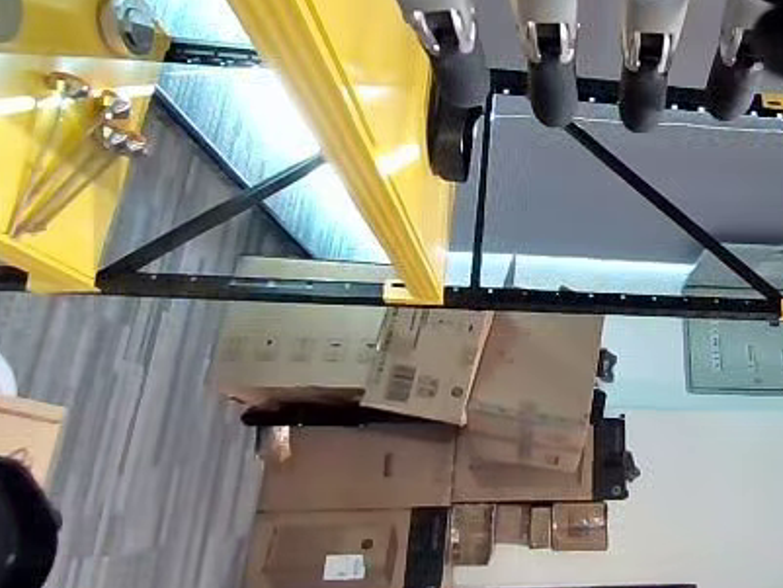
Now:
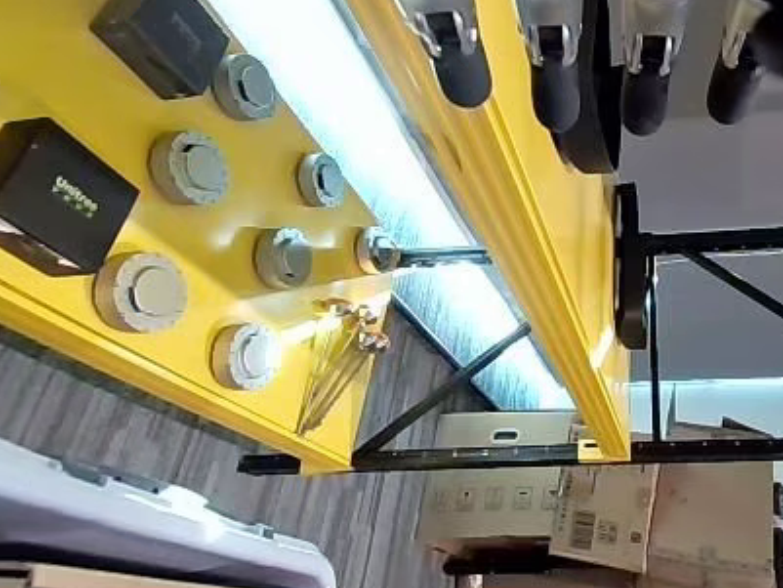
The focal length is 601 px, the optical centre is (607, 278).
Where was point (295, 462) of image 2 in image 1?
[20, 275]
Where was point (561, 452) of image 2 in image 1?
[363, 290]
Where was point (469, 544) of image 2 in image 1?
[274, 395]
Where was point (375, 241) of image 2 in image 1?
[127, 13]
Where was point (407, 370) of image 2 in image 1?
[193, 197]
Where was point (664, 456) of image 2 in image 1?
[481, 302]
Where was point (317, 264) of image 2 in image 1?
[33, 21]
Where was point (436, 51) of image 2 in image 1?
moved
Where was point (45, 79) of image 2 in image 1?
out of view
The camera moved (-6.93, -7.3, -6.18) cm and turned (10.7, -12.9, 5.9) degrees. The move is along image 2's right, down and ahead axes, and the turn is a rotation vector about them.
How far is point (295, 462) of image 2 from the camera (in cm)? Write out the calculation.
Match in image 1: (20, 275)
Lens distortion: small
Corrected for the turn = (20, 275) rotated by (-10.7, 12.9, -5.9) degrees = (238, 426)
Disparity in x = 238 − 295 = -57 px
Pixels from centre = 238 − 607 = -369 px
Depth = (focal length × move right − pixels from centre × move ahead) / disparity = (601 × (-6.93) − (-369) × (-6.18)) / (-57) = (-4164.93 − 2280.42) / (-57) = -6445.35 / (-57) = 113.1 cm
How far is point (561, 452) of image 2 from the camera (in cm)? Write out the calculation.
Match in image 1: (363, 290)
Lens distortion: small
Corrected for the turn = (363, 290) rotated by (-10.7, 12.9, -5.9) degrees = (514, 418)
Disparity in x = 514 − 561 = -47 px
Pixels from centre = 514 − 607 = -93 px
Depth = (focal length × move right − pixels from centre × move ahead) / disparity = (601 × (-6.93) − (-93) × (-6.18)) / (-47) = (-4164.93 − 574.74) / (-47) = -4739.67 / (-47) = 100.8 cm
